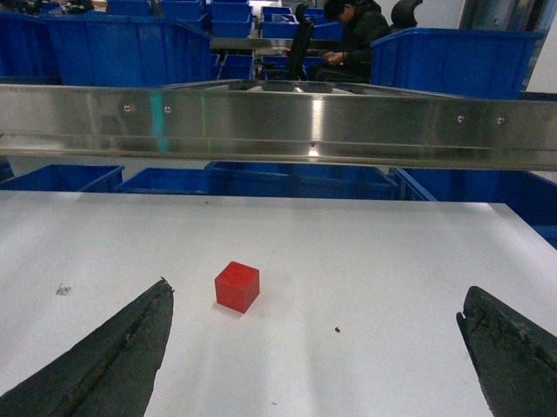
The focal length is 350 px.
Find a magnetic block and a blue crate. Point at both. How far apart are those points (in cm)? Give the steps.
Magnetic block: at (237, 284), depth ≈ 35.6 cm
Blue crate: at (482, 64), depth ≈ 89.9 cm
Offset in the image plane ≈ 72.7 cm
Depth offset = 89.9 − 35.6 = 54.3 cm
Total distance = √(offset in the image plane² + depth offset²) = √(72.7² + 54.3²) = 90.7 cm
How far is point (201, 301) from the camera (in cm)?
38.0
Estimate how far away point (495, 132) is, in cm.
50.3
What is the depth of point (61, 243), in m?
0.464
